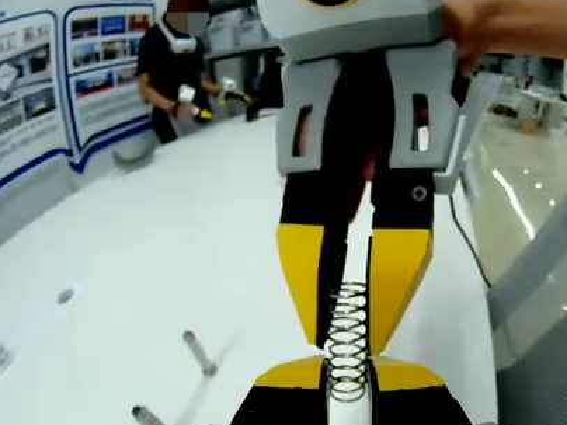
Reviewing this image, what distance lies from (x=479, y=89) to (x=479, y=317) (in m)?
1.16

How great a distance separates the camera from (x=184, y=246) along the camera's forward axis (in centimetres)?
47.9

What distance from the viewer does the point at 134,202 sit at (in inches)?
27.23

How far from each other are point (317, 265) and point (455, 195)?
0.52 meters

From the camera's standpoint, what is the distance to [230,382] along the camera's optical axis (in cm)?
24.9

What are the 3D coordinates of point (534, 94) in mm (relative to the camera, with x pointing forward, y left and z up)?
(3761, -4524, 2308)

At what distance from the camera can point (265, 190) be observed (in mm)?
640

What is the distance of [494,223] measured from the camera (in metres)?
1.79

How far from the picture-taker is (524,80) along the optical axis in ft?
13.87

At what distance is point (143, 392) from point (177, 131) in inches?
52.58

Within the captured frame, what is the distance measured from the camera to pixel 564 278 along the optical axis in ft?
0.60

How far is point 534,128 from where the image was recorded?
3.82m

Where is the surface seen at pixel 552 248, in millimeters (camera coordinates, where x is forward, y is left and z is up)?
(210, -270, -37)

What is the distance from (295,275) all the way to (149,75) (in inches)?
53.54

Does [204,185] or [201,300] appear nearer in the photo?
[201,300]

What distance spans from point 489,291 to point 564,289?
0.377 ft

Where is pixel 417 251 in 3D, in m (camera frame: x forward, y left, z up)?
(0.090, -0.044, -0.013)

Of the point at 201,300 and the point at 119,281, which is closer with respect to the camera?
the point at 201,300

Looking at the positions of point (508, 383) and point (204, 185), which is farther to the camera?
point (204, 185)

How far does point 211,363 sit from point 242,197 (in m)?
0.41

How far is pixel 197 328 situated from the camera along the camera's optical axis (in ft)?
1.04

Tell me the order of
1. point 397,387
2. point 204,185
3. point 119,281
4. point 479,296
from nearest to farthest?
point 397,387 < point 479,296 < point 119,281 < point 204,185

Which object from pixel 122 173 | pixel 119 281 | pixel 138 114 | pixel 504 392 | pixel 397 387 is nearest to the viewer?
pixel 397 387
